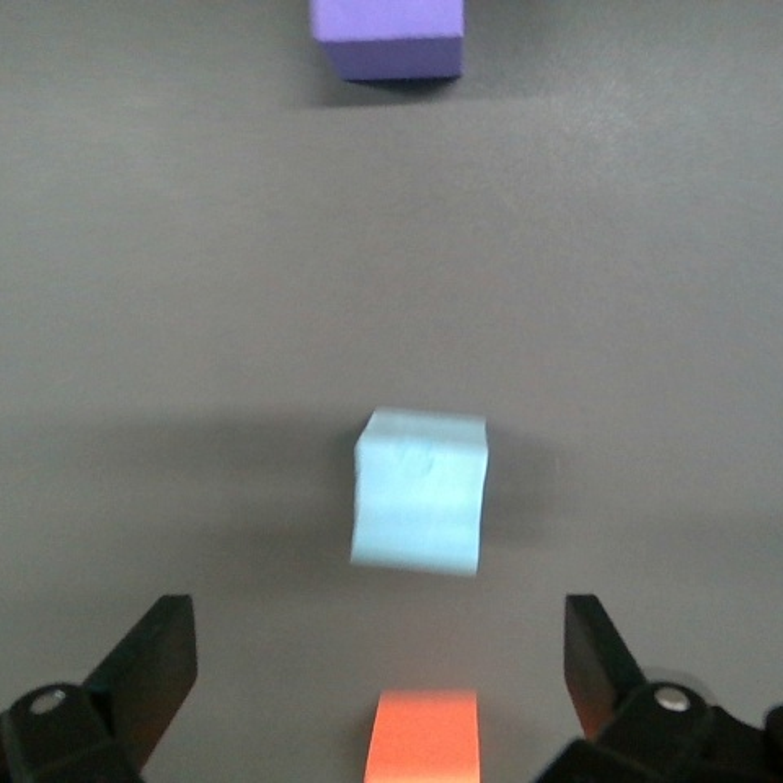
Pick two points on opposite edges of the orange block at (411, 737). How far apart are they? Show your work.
Real span: about 5.9 cm
Endpoints: (372, 737), (477, 737)
Span in the image = 477 - 372 = 105 px
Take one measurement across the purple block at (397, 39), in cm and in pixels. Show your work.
Real span: about 6.0 cm
Endpoints: (317, 39), (462, 39)
Span in the image = 462 - 317 = 145 px
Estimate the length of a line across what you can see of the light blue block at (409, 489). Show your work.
Real span: about 5.6 cm
Endpoints: (356, 484), (481, 496)
Span in the image = sqrt((481 - 356)^2 + (496 - 484)^2) = 126 px
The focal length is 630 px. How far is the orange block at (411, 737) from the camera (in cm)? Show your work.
Distance = focal length * real span / span in the image = 630 * 5.9 / 105 = 35.4 cm
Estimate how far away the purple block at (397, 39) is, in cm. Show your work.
Distance = focal length * real span / span in the image = 630 * 6.0 / 145 = 26.1 cm
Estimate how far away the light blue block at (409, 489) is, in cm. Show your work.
Distance = focal length * real span / span in the image = 630 * 5.6 / 126 = 28.0 cm
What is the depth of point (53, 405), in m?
0.362
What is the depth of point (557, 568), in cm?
35.9
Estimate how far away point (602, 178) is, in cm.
31.4
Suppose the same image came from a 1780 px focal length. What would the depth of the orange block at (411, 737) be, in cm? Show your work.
Distance = focal length * real span / span in the image = 1780 * 5.9 / 105 = 100.0 cm
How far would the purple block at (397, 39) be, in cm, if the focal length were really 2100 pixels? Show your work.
Distance = focal length * real span / span in the image = 2100 * 6.0 / 145 = 86.9 cm
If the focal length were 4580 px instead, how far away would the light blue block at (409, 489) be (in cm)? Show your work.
Distance = focal length * real span / span in the image = 4580 * 5.6 / 126 = 203.6 cm
